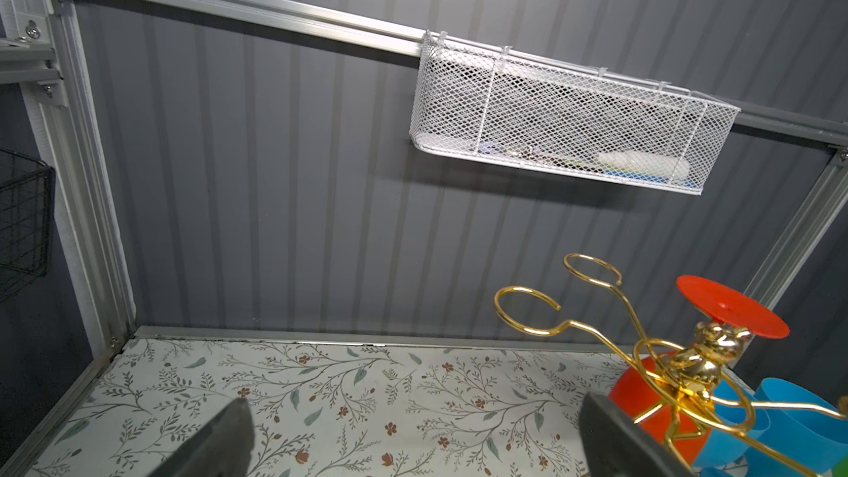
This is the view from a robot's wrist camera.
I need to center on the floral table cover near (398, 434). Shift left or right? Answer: Going by the photo, left.
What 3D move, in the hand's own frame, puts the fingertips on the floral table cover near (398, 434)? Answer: Go 0.023 m to the left, 0.365 m down and 0.233 m forward.
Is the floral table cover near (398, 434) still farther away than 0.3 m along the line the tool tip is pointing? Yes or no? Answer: no
